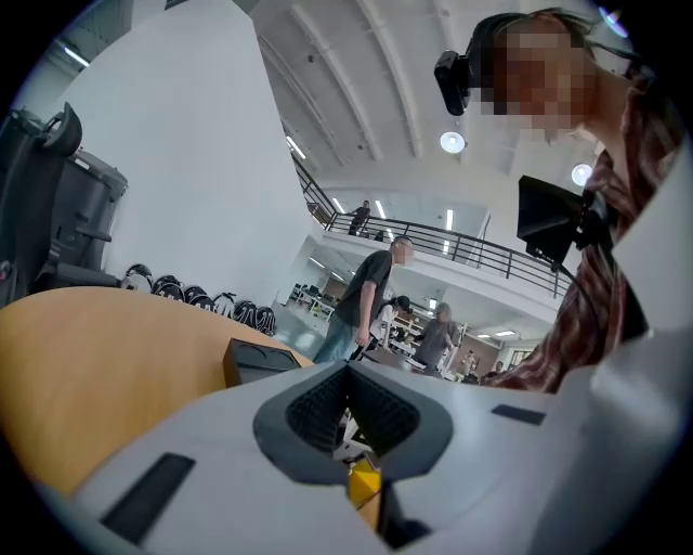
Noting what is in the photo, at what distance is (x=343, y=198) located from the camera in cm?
745.9

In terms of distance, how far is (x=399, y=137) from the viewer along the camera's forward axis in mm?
4384

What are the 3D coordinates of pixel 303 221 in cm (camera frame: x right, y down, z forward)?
(-78.5, -104.8, 290.1)

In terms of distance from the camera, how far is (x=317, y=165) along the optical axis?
6878 millimetres

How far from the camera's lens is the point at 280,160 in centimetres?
203.8

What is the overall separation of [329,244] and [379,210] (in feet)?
11.640

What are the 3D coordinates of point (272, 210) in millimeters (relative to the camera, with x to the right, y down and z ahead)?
(-1109, -1014, 2244)

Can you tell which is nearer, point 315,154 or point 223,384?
point 223,384

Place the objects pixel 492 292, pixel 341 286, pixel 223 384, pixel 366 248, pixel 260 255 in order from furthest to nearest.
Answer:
pixel 341 286, pixel 366 248, pixel 492 292, pixel 260 255, pixel 223 384

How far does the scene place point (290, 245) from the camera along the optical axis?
9.240 feet

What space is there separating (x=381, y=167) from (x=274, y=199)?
5.165 meters

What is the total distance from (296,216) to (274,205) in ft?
1.644

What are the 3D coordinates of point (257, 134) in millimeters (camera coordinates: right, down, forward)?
(-1164, -1879, 1578)

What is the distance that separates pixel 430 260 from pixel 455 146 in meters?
2.648

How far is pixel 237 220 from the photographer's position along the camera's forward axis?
1850 millimetres

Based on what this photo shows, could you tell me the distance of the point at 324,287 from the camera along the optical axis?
26.674ft

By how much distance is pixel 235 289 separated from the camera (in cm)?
210.7

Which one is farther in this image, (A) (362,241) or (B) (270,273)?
(A) (362,241)

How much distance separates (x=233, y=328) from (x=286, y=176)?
247.9 centimetres

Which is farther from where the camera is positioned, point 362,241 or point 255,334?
point 362,241

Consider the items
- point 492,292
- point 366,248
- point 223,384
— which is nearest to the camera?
point 223,384

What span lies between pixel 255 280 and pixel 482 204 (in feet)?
20.963

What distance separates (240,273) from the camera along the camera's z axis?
212.5cm
